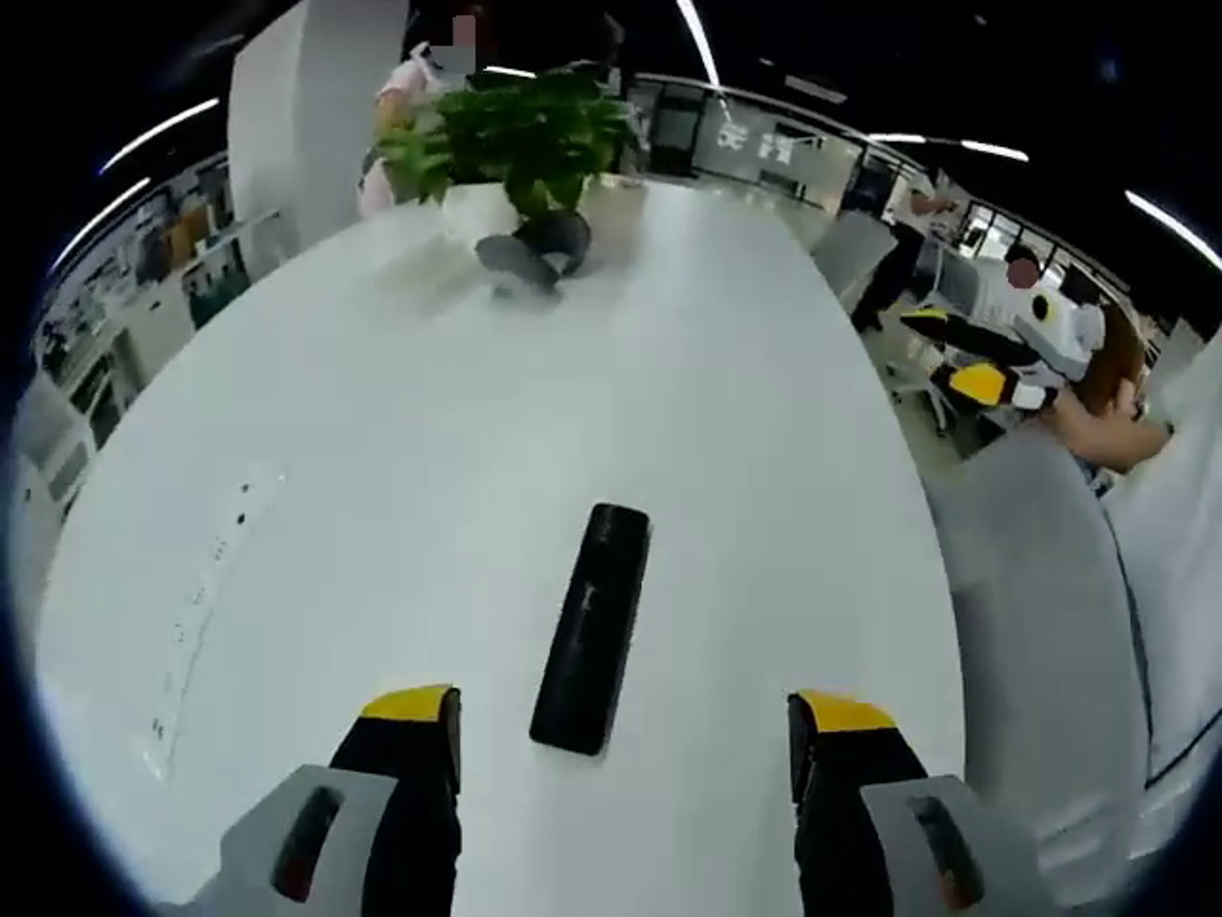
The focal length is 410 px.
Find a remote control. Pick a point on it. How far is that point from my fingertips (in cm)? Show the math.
Where the fingertips would meet: at (623, 646), depth: about 12.4 cm
Remote control: at (592, 625), depth: about 21.1 cm
Forward = object depth - fingertip depth = 21.1 - 12.4 = 8.7 cm
Right of the fingertips: about -1.9 cm
Down from the fingertips: about 2.3 cm
Distance = sqrt(forward^2 + right^2 + down^2) = sqrt(8.7^2 + (-1.9)^2 + 2.3^2) = 9.2 cm
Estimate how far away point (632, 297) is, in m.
0.47
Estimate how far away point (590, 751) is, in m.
0.17
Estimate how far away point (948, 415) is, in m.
1.95
